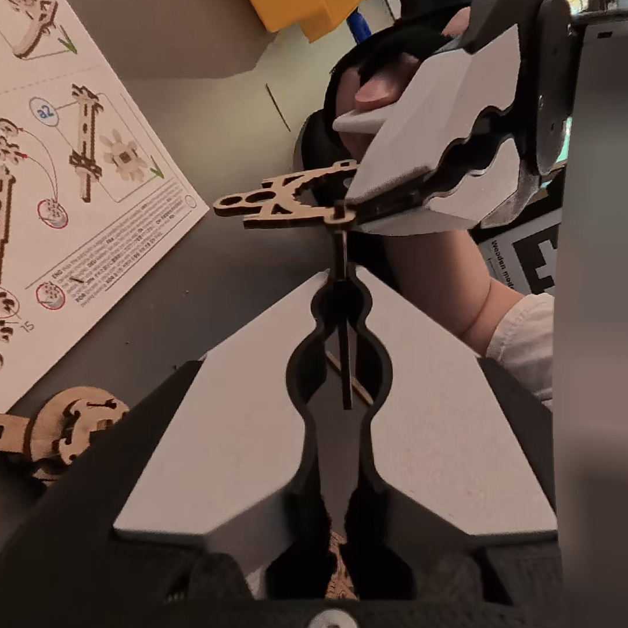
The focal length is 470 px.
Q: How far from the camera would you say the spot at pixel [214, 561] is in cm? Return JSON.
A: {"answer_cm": 6.2}
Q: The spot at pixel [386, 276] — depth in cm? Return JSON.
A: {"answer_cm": 39.8}
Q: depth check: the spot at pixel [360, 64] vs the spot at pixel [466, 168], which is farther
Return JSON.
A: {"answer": "spot at pixel [360, 64]"}
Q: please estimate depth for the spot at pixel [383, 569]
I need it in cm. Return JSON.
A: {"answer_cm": 24.2}
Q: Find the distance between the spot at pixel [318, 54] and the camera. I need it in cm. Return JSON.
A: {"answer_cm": 45.1}
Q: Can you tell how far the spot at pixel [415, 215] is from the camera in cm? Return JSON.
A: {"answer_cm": 14.2}
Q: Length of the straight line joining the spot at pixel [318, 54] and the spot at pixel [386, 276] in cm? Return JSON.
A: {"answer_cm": 23.2}
